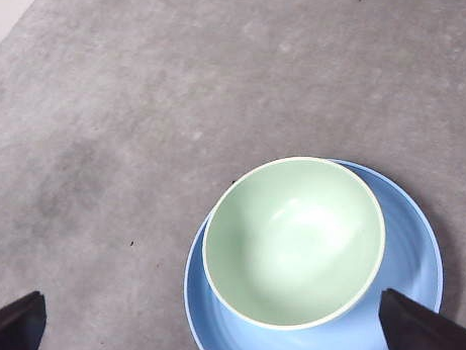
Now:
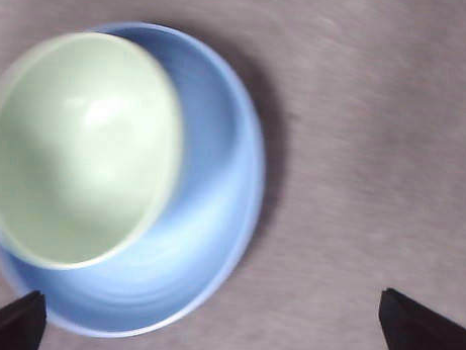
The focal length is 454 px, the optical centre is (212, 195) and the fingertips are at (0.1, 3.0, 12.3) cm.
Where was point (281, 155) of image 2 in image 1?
[453, 304]
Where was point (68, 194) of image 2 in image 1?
[254, 269]
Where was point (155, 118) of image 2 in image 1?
[352, 234]
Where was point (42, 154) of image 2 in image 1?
[244, 234]
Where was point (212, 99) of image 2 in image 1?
[400, 236]
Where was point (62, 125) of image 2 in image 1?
[265, 218]
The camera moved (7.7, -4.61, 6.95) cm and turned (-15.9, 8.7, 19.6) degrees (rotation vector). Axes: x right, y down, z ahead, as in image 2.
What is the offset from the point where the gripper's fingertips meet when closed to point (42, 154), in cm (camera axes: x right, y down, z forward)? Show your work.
Same point in image 1: (244, 234)
Lens distortion: small
Corrected for the turn = (244, 234) rotated by (15.9, -8.7, -19.6) degrees = (165, 108)
Disparity in x = 165 - 42 = 123 px
Pixels from centre = 165 - 212 = -47 px
Depth = (focal length * move right - pixels from centre * move ahead) / disparity = (454 * 7.7 - (-47) * 6.95) / 123 = (3495.8 - (-326.65)) / 123 = 3822.45 / 123 = 31.1 cm
Right of the camera = (x - centre x) * depth / focal length = (42 - 212) * 31.1 / 454 = -11.6 cm
Down from the camera = (y - centre y) * depth / focal length = (154 - 195) * 31.1 / 454 = -2.8 cm
From the fingertips = (right, down, depth) - fingertips = (-11.6, -2.8, 31.1) - (0.1, 3.0, 12.3) = (-11.7, -5.8, 18.8) cm
Is that point where the fingertips would close? no
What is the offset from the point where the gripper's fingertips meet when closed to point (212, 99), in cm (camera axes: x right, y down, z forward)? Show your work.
Same point in image 1: (400, 236)
Lens distortion: small
Corrected for the turn = (400, 236) rotated by (15.9, -8.7, -19.6) degrees = (310, 59)
Disparity in x = 310 - 212 = 98 px
Pixels from centre = 310 - 212 = 98 px
Depth = (focal length * move right - pixels from centre * move ahead) / disparity = (454 * 7.7 - 98 * 6.95) / 98 = (3495.8 - 681.1) / 98 = 2814.7 / 98 = 28.7 cm
Right of the camera = (x - centre x) * depth / focal length = (212 - 212) * 28.7 / 454 = 0.0 cm
Down from the camera = (y - centre y) * depth / focal length = (99 - 195) * 28.7 / 454 = -6.1 cm
From the fingertips = (right, down, depth) - fingertips = (0.0, -6.1, 28.7) - (0.1, 3.0, 12.3) = (-0.1, -9.1, 16.4) cm
Is that point where the fingertips would close? no
